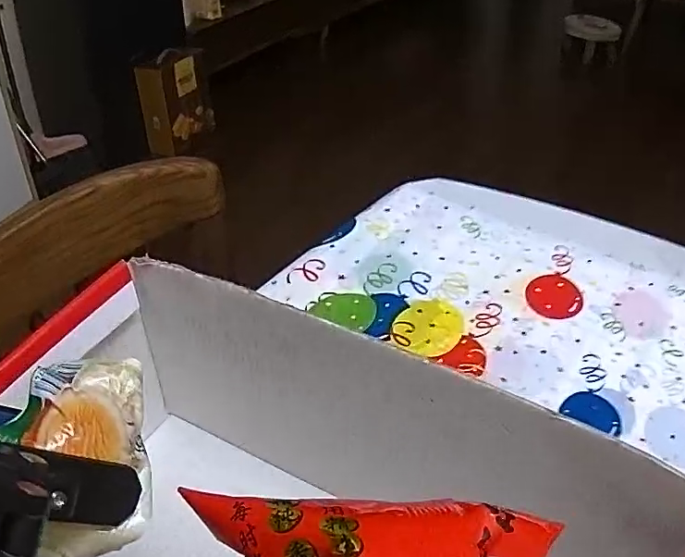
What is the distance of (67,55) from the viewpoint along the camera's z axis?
196.8 cm

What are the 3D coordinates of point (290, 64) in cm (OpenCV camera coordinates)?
(-22.3, -92.5, 287.6)

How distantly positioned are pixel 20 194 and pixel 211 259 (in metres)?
1.494

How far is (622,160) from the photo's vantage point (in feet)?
6.974

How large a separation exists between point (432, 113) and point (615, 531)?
2299 millimetres

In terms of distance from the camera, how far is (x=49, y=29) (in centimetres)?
194.8

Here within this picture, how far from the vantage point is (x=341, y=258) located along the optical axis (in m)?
0.491

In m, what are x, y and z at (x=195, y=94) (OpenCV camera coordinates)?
(-0.483, -0.620, 2.218)

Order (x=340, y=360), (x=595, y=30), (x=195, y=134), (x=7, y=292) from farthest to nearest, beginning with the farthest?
(x=595, y=30) → (x=195, y=134) → (x=7, y=292) → (x=340, y=360)

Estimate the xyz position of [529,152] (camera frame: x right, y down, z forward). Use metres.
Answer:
(0.591, -0.420, 2.157)

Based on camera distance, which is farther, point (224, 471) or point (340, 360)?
point (224, 471)

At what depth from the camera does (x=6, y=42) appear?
78.44 inches

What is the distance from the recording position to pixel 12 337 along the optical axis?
1.699 ft

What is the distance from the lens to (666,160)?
7.006ft

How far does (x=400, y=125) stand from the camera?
2.331 metres

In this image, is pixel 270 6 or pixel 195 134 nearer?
pixel 195 134

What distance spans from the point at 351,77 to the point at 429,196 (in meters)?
2.279

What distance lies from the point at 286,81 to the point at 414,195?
7.513ft

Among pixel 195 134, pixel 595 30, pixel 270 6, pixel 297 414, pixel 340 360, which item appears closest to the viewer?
pixel 340 360

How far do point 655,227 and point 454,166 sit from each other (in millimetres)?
632

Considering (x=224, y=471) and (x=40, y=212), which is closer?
(x=224, y=471)

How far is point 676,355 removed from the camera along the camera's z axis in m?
0.405

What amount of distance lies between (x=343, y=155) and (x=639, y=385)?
6.051 ft
